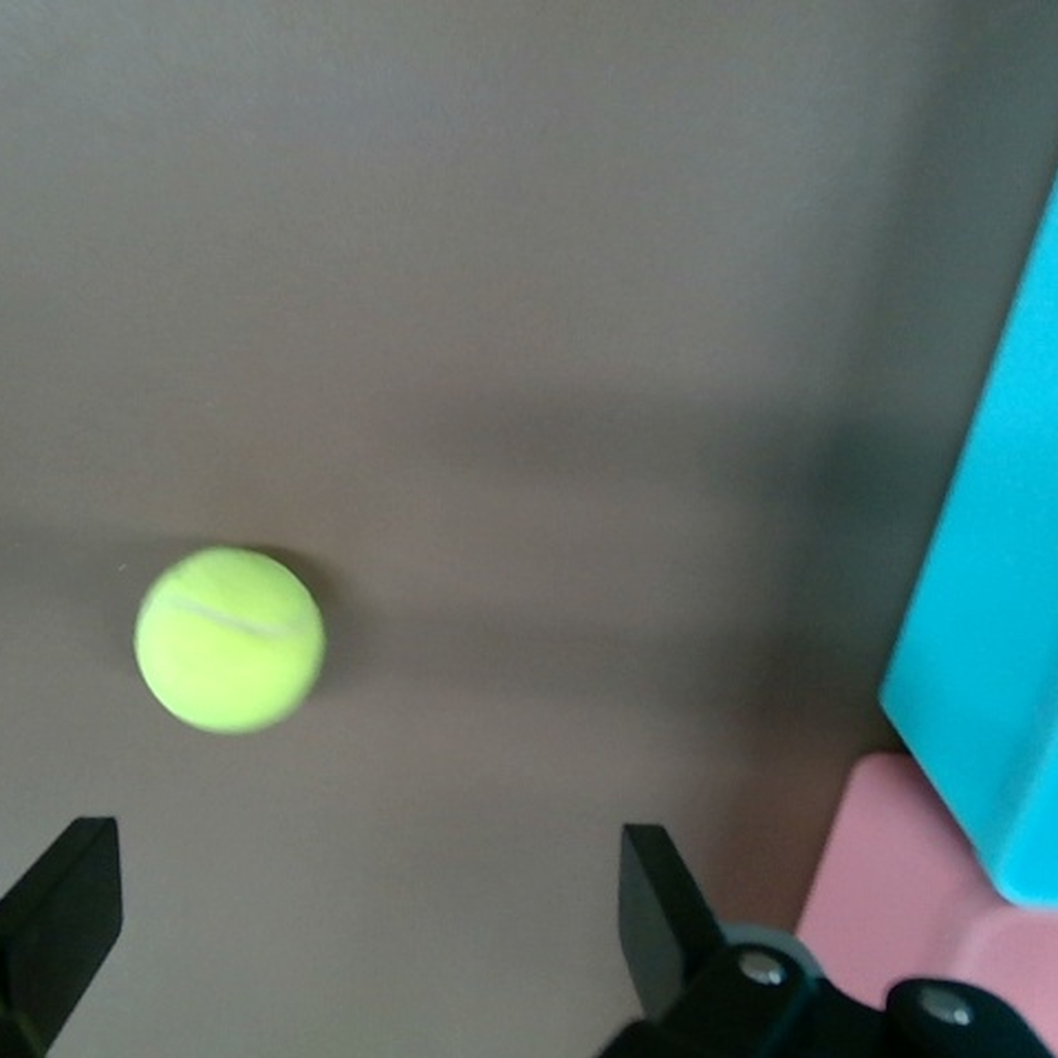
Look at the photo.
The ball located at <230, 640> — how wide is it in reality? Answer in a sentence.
It measures about 2.8 in.
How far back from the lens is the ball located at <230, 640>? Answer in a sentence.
It's roughly 12.3 in from the lens.
